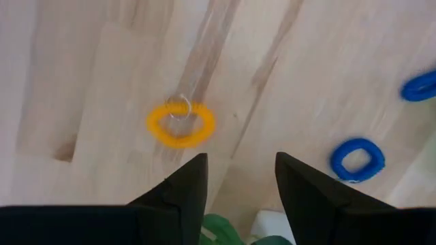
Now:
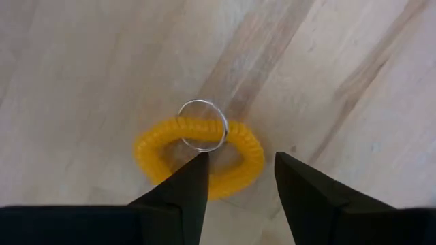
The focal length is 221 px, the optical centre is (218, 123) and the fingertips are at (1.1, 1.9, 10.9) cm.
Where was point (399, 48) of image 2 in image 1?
[282, 52]
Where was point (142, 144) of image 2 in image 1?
[149, 120]
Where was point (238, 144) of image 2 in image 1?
[201, 115]
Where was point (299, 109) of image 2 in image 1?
[232, 93]
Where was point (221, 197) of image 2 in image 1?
[192, 145]
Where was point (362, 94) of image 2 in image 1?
[266, 81]
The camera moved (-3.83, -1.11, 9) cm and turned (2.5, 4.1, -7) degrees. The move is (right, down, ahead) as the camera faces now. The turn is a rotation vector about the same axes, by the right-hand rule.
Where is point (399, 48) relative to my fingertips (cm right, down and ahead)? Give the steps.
In image 1: (282, 52)
Lens distortion: small
Without the rotation = (282, 52) rotated by (-2.5, -4.1, 7) degrees = (272, 71)
Parallax in x = 272 - 399 = -127 px
Pixels from centre = 272 - 218 = 54 px
Depth = (focal length · move right - pixels from centre · move ahead) / parallax = (221 · (-3.83) - 54 · 9) / (-127) = (-846.43 - 486) / (-127) = -1332.43 / (-127) = 10.5 cm
Right of the camera = (x - centre x) · depth / focal length = (399 - 218) · 10.5 / 221 = 8.6 cm
Down from the camera = (y - centre y) · depth / focal length = (48 - 123) · 10.5 / 221 = -3.6 cm
From the fingertips = (right, down, depth) - fingertips = (8.6, -3.6, 10.5) - (1.1, 1.9, 10.9) = (7.5, -5.5, -0.4) cm
Would closing now pinch that exact spot? no
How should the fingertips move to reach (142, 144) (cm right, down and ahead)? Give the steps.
In image 1: (149, 120)
Lens distortion: small
Without the rotation = (149, 120) rotated by (-2.5, -4.1, 7) degrees = (132, 120)
Parallax in y = 120 - 144 = -24 px
Pixels from centre = 120 - 123 = -3 px
Depth = (focal length · move down - pixels from centre · move ahead) / parallax = (221 · (-1.11) - (-3) · 9) / (-24) = (-245.31 - (-27)) / (-24) = -218.31 / (-24) = 9.1 cm
Right of the camera = (x - centre x) · depth / focal length = (142 - 218) · 9.1 / 221 = -3.1 cm
Down from the camera = (y - centre y) · depth / focal length = (144 - 123) · 9.1 / 221 = 0.9 cm
From the fingertips = (right, down, depth) - fingertips = (-3.1, 0.9, 9.1) - (1.1, 1.9, 10.9) = (-4.2, -1.0, -1.8) cm
Would closing now pinch that exact spot? maybe
